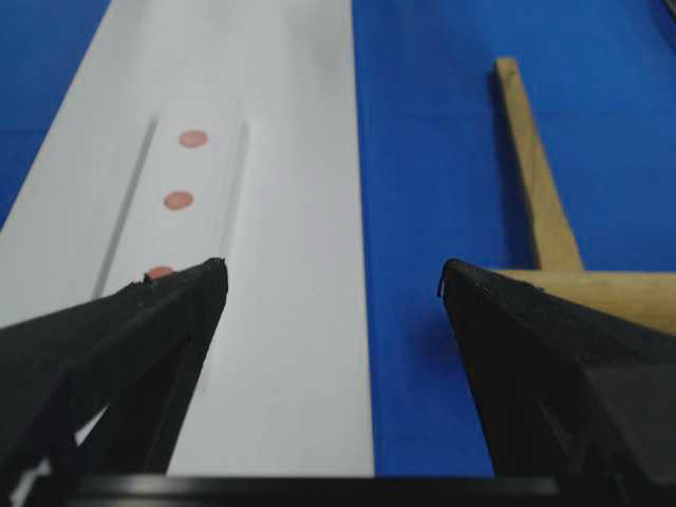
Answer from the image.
true distance pixel [31, 200] to pixel [396, 333] = 25.7 cm.
larger camera distance pixel [396, 333] or pixel [589, 180] = Pixel [589, 180].
depth at pixel [259, 175] = 45.3 cm.
measured depth of pixel [594, 64] = 55.3 cm.
which nearer pixel [438, 155] or pixel [541, 427] = Pixel [541, 427].
